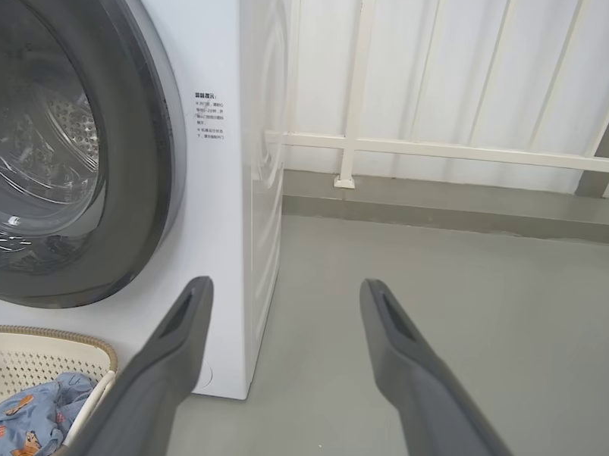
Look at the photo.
How far away does pixel (165, 282) sit from the point where this was shot? Report lengths in centimeters.
Answer:
Pixel (165, 282) sits about 47.8 centimeters away.
Compare pixel (525, 119) with pixel (191, 144): which one is closer to the camera?
Answer:
Pixel (191, 144) is nearer the lens.
i need the depth for the white railing located at (472, 152)
Report lengths in centimeters.
Answer:
Somewhere near 120.9 centimeters.
Compute the norm of the vector from the white railing located at (472, 152) to pixel (356, 355). Report lengths in centimeters.
Answer:
Estimated: 79.8 centimeters.
Along the viewing direction, how far away is pixel (563, 177)? Report lengths in centimeters.
Answer:
About 136.8 centimeters from the camera.
